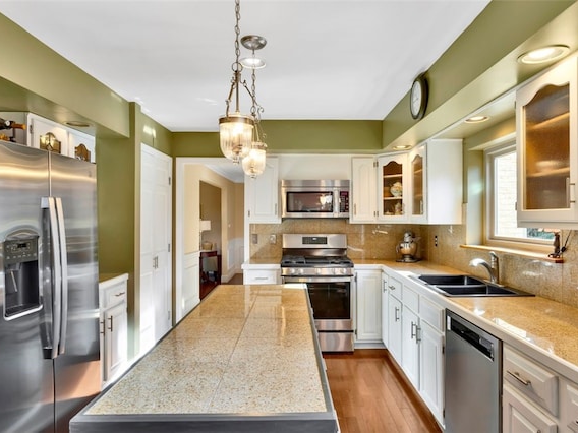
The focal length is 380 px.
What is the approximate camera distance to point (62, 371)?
2.05 m

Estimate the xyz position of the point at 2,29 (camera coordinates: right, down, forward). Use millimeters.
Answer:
(-1402, -914, 1889)

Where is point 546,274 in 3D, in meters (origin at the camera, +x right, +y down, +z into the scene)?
(1.48, 0.34, 2.13)

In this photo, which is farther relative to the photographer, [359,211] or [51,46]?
[359,211]

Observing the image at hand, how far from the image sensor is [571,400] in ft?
4.01

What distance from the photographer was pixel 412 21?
6.22ft

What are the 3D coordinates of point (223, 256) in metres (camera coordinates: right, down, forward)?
(-1.43, 0.88, 8.29)

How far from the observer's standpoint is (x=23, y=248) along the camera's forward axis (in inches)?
70.5

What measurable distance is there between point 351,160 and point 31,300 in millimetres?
3214

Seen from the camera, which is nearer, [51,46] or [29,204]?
[29,204]

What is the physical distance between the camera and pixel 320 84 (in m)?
2.84

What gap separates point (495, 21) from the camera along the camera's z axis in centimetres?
168

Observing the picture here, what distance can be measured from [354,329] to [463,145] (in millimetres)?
2057

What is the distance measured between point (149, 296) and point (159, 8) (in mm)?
2735

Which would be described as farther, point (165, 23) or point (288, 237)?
point (288, 237)

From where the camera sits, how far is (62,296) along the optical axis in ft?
6.52

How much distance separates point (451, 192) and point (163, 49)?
254 centimetres

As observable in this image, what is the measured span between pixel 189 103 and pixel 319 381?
2.79 meters

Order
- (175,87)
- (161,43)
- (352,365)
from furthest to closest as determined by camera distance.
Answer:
1. (352,365)
2. (175,87)
3. (161,43)

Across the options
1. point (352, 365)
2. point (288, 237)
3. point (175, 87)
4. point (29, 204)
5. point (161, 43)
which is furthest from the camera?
point (288, 237)

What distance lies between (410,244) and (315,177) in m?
1.27

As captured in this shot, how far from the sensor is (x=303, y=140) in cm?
396

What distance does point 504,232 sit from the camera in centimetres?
295
